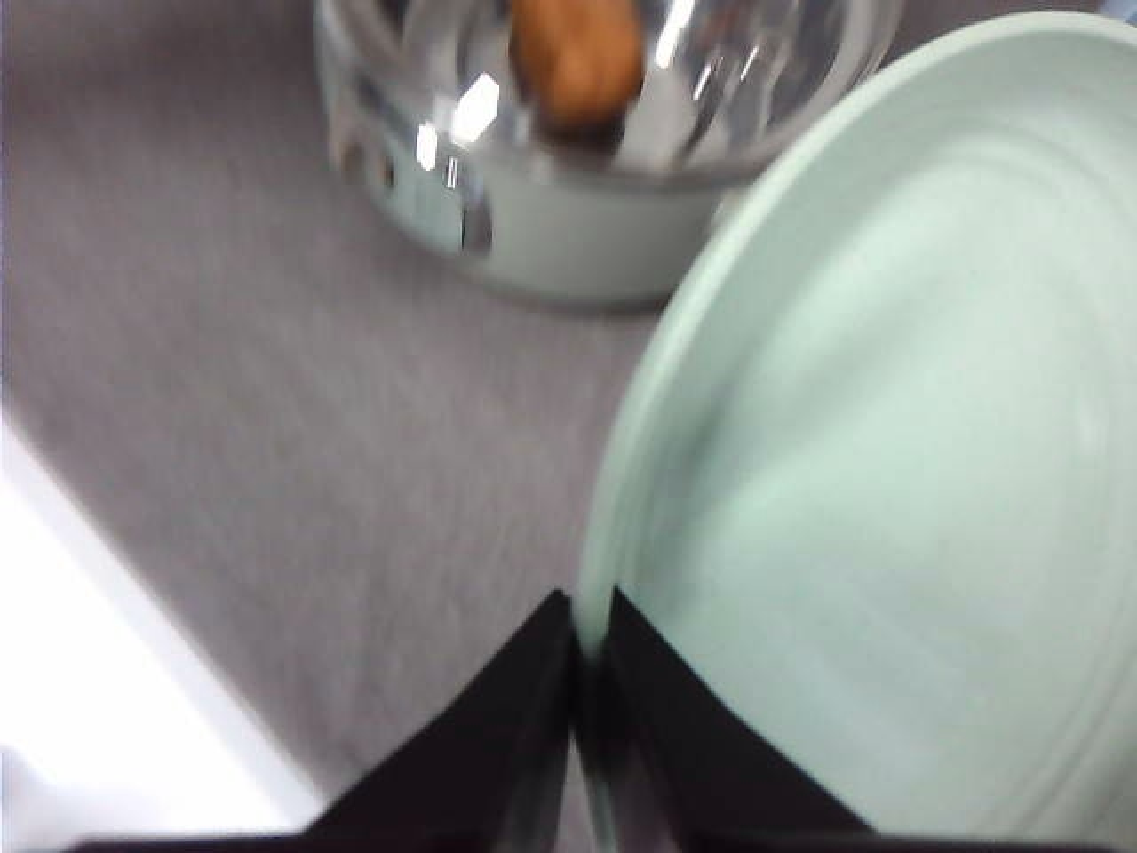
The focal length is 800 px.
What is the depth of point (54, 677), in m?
0.347
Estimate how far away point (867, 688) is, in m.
0.153
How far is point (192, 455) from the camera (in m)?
0.378
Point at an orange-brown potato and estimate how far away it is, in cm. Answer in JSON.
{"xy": [578, 48], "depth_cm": 35.7}
